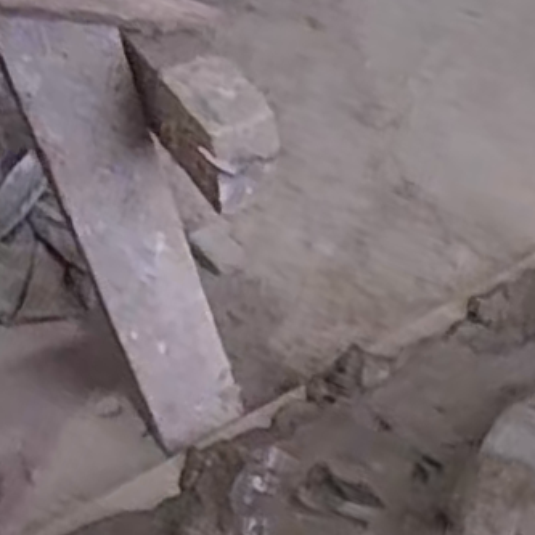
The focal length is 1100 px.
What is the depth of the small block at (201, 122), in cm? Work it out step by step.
Edge pixels: (122, 32), (253, 190)
Actual size ≈ 9.6 cm
Size in the image = √((253 − 122)² + (190 − 32)²) = 205 px
Distance from the camera = focal length × actual size ÷ size in the image = 1100 × 9.6 ÷ 205 = 51.5 cm
